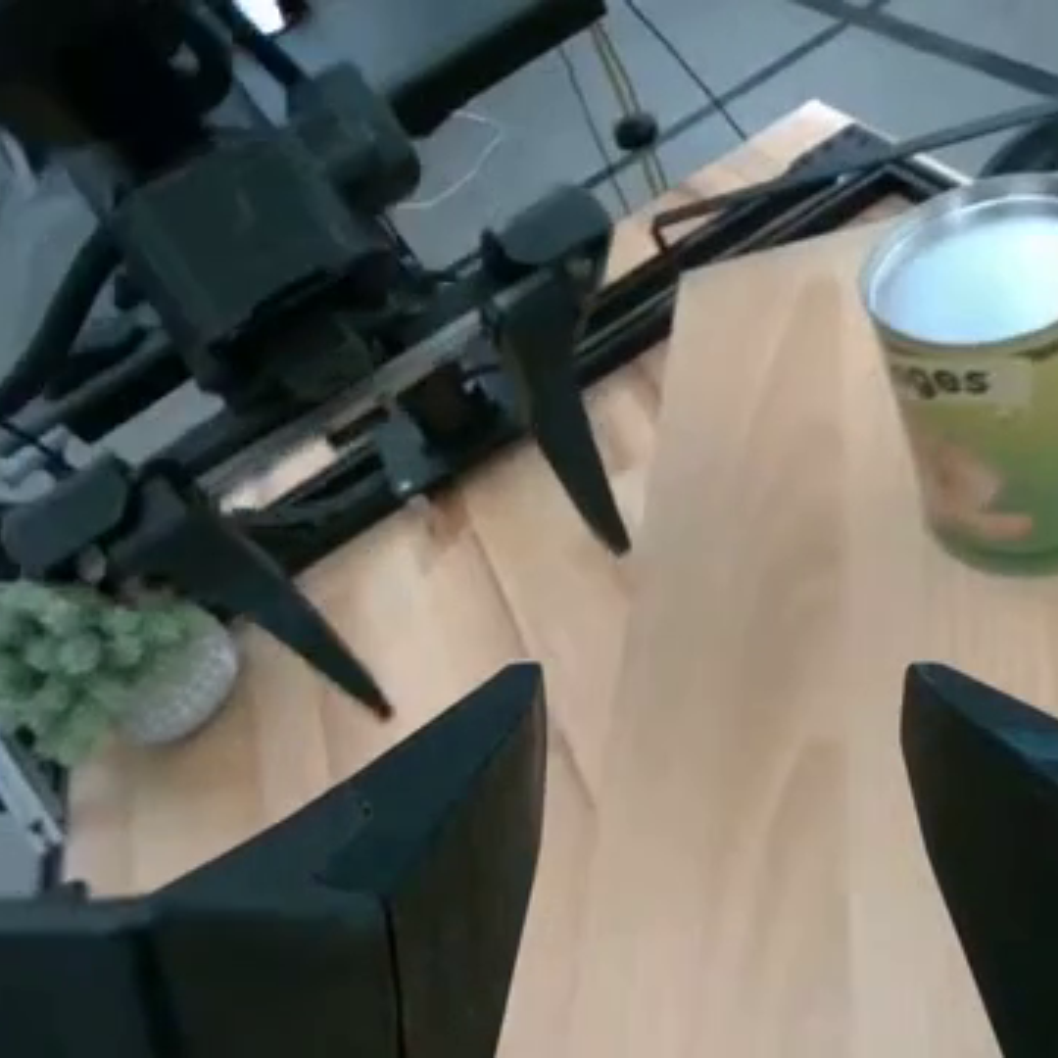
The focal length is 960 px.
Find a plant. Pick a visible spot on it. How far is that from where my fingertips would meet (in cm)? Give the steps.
Where the fingertips would meet: at (741, 699), depth ≈ 10.9 cm
Plant: at (63, 648), depth ≈ 54.6 cm
Ahead = object depth - fingertip depth = 54.6 - 10.9 = 43.7 cm
Right of the fingertips ≈ -34.8 cm
Down from the fingertips ≈ 4.5 cm
Distance = sqrt(ahead^2 + right^2 + down^2) = sqrt(43.7^2 + (-34.8)^2 + 4.5^2) = 56.0 cm
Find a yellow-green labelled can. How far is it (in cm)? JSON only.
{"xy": [997, 274], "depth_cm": 24.8}
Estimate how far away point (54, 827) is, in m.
0.623
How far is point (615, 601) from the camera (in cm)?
55.9
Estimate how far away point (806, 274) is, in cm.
44.3
